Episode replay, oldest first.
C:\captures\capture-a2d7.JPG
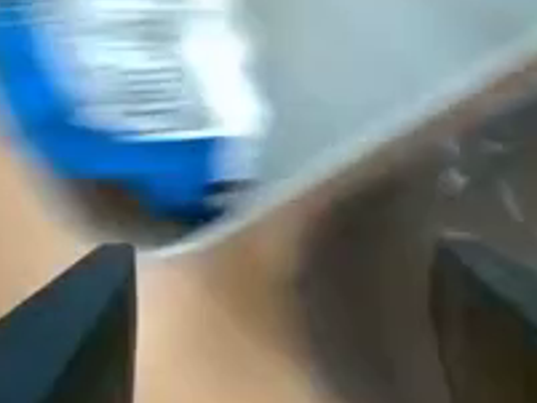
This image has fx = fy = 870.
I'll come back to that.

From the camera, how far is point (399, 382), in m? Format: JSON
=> {"value_m": 0.258}
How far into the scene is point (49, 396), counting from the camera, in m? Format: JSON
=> {"value_m": 0.069}
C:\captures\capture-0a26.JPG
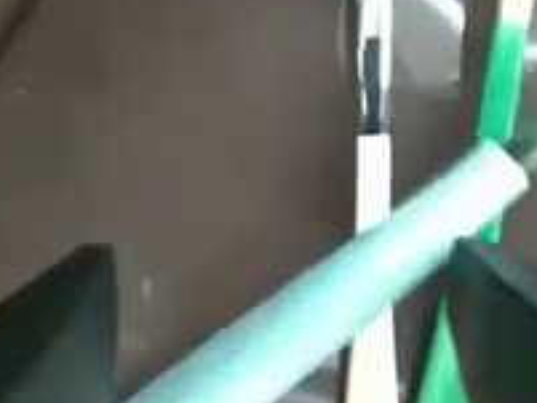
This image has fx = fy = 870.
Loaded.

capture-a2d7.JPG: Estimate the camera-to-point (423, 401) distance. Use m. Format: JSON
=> {"value_m": 0.258}
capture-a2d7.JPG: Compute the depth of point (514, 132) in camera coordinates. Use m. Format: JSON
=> {"value_m": 0.259}
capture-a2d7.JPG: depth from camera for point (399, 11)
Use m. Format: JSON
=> {"value_m": 0.262}
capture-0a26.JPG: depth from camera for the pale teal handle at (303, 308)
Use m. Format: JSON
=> {"value_m": 0.117}
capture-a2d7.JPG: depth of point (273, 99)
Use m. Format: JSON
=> {"value_m": 0.264}
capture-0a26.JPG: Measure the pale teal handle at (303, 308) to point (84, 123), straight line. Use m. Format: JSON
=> {"value_m": 0.042}
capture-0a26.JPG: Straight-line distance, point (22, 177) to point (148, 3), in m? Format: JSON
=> {"value_m": 0.032}
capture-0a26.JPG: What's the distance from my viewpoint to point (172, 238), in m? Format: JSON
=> {"value_m": 0.131}
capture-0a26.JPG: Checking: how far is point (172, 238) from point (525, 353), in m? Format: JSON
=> {"value_m": 0.059}
